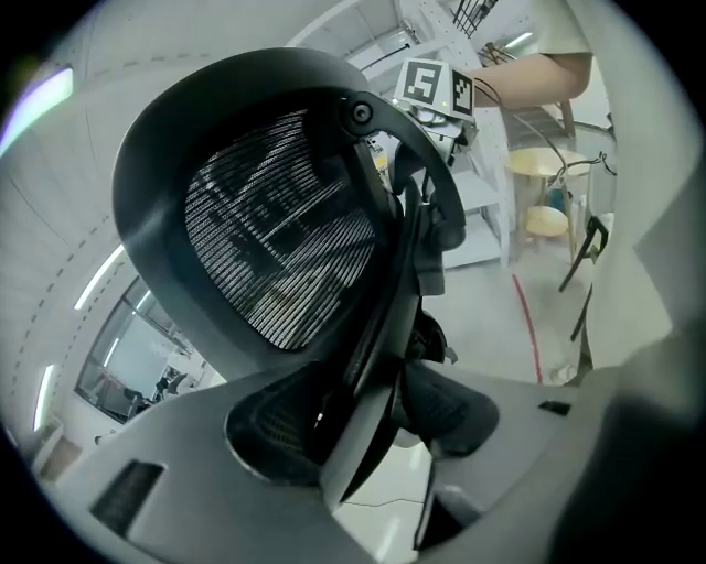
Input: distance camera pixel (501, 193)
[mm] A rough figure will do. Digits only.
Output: 699
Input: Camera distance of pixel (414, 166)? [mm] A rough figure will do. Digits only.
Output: 238
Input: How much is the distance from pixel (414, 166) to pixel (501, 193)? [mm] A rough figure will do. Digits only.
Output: 920
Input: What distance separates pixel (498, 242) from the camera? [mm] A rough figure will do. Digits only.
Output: 1028
